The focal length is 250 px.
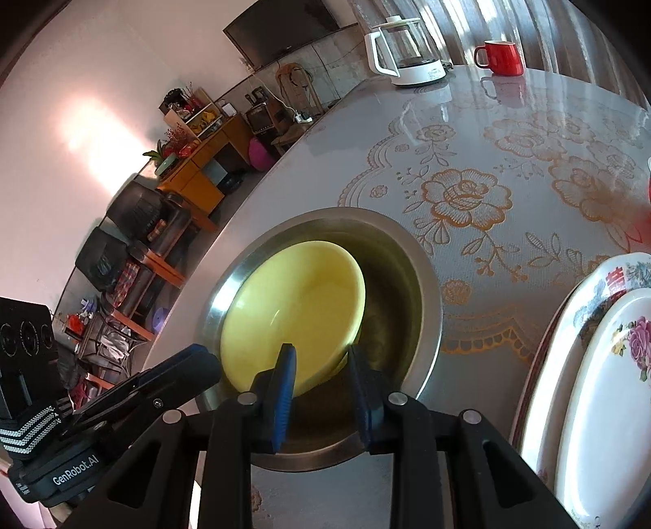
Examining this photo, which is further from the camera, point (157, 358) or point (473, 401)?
point (157, 358)

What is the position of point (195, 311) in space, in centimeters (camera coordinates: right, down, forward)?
(-16.1, 3.6, 29.8)

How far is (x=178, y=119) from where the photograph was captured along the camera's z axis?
2.064 metres

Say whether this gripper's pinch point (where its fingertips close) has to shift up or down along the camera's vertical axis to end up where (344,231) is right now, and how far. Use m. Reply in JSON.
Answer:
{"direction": "up", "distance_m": 0.073}

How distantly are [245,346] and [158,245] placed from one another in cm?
249.5

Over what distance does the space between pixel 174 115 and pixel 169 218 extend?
126.6 centimetres

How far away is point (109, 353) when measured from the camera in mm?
1866

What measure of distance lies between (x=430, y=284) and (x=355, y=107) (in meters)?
0.504

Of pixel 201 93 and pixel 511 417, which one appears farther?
pixel 201 93

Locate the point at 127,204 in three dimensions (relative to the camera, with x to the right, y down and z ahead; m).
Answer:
(-2.046, -0.852, 2.001)

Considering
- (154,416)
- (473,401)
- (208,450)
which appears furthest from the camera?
(473,401)

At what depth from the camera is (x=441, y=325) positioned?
0.328 ft

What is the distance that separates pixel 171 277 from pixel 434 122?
2504mm

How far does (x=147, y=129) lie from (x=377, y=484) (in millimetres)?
3391

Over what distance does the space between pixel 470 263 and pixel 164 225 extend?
270.2cm

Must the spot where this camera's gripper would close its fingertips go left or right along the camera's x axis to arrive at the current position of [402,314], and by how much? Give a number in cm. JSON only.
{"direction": "right", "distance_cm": 4.5}

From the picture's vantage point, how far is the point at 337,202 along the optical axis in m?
0.273

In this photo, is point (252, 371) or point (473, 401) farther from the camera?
point (252, 371)

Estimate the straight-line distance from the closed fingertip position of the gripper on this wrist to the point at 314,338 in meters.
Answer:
0.033

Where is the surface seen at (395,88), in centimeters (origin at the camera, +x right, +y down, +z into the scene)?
(17.6, -45.0, 42.7)

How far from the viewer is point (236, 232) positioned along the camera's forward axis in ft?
1.161

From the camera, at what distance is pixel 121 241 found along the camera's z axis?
2.098 metres

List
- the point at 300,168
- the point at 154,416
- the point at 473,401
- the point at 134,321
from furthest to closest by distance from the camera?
the point at 134,321, the point at 300,168, the point at 473,401, the point at 154,416

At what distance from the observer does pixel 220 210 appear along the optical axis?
2.623 m

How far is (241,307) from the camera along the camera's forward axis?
0.616 feet

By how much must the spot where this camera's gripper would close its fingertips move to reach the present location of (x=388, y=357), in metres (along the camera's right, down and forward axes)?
(0.039, 0.006, 0.006)

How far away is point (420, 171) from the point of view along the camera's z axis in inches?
9.33
